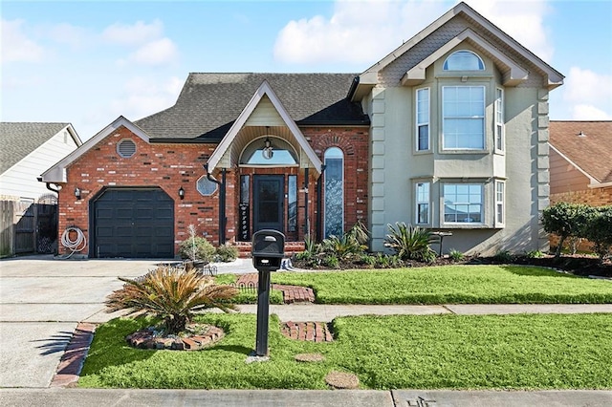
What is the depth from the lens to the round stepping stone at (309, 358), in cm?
508.6
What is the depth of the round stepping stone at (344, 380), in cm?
457.4
